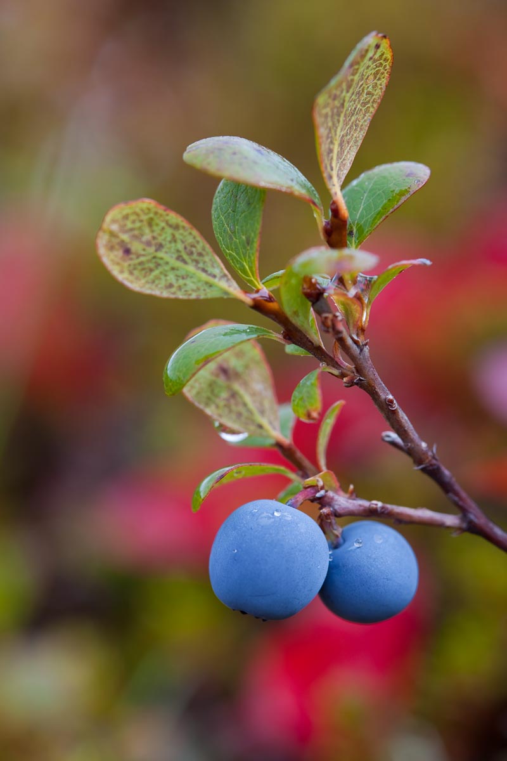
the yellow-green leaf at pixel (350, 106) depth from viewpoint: 3 in.
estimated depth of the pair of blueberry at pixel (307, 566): 3 in.
